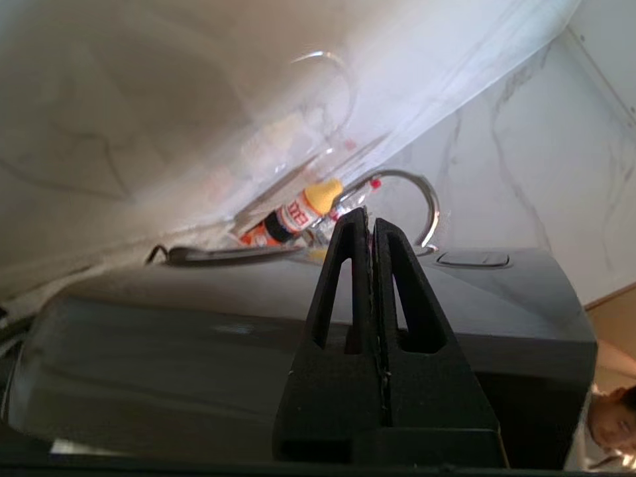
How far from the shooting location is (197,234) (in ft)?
2.205

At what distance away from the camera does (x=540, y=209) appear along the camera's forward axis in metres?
1.081

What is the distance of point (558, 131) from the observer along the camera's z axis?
1.044 meters

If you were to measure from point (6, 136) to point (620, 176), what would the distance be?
3.851ft

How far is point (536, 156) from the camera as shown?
107.2 centimetres

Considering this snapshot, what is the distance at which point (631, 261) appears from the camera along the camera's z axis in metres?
1.020

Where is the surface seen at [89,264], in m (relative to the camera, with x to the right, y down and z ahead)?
(-0.255, 0.030, 0.482)

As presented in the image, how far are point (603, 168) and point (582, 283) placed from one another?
0.931 ft

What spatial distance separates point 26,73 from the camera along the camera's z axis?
22.4 centimetres

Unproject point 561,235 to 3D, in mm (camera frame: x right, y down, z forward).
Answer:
(612, -7, 1069)

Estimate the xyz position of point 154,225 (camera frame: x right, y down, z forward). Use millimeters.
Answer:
(-195, -15, 516)

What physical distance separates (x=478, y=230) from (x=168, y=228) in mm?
856

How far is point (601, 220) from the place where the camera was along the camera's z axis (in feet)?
3.387

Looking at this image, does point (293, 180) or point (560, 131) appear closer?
point (293, 180)

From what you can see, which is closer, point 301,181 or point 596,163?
point 301,181

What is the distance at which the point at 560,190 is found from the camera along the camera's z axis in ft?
3.473

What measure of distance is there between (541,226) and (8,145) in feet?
3.674

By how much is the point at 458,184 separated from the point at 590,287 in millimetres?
415

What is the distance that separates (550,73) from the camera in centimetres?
103.4

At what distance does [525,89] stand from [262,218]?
29.21 inches
